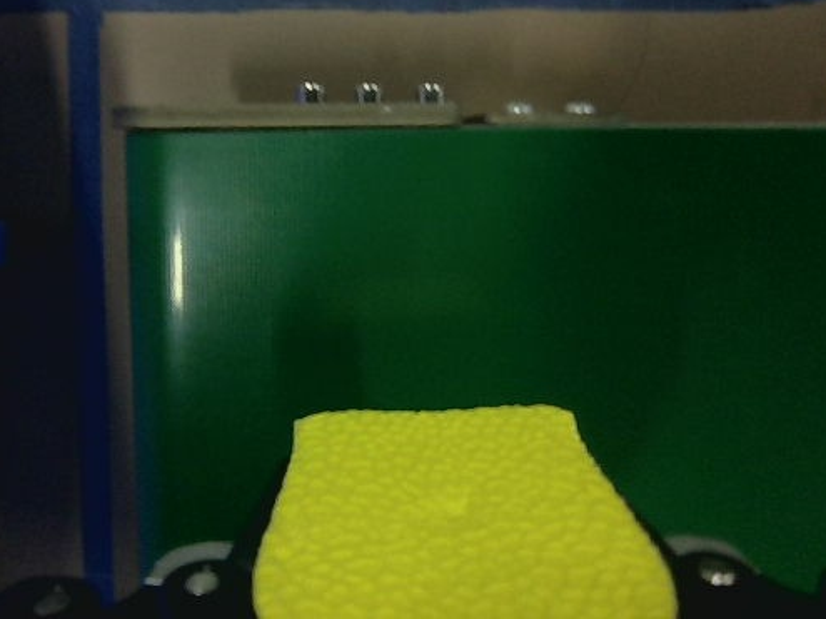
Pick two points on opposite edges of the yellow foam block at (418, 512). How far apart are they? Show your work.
True size ≈ 5.7 cm
Edges: (274, 512), (629, 512)
Apparent size = 629 - 274 = 355 px
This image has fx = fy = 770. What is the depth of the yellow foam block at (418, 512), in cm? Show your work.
Depth = focal length × true size / apparent size = 770 × 5.7 / 355 = 12.4 cm
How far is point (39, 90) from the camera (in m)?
0.24
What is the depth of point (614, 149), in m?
0.18
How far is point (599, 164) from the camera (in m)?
0.18
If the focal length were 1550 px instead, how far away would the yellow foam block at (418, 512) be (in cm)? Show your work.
Depth = focal length × true size / apparent size = 1550 × 5.7 / 355 = 24.9 cm
